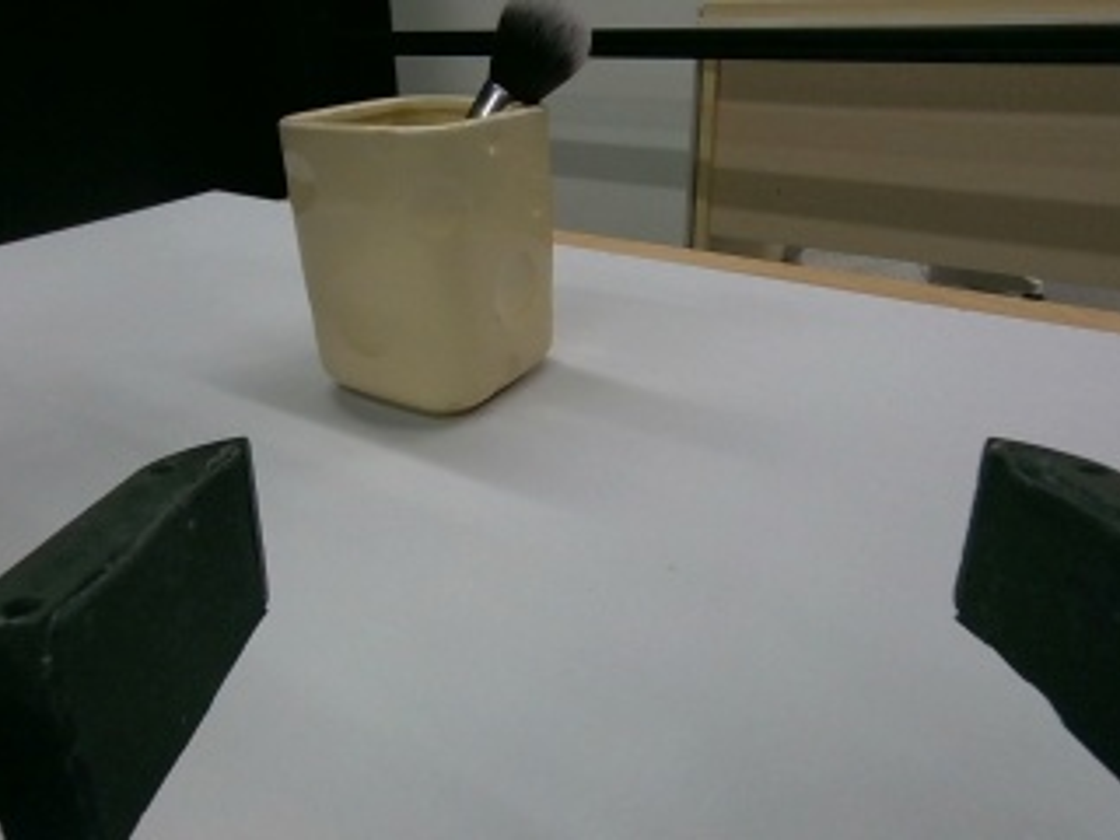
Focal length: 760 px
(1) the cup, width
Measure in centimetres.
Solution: The breadth of the cup is about 9.7 centimeters.
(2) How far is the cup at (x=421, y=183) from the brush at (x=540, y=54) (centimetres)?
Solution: A string stretched from the cup at (x=421, y=183) to the brush at (x=540, y=54) would measure 7.2 centimeters.
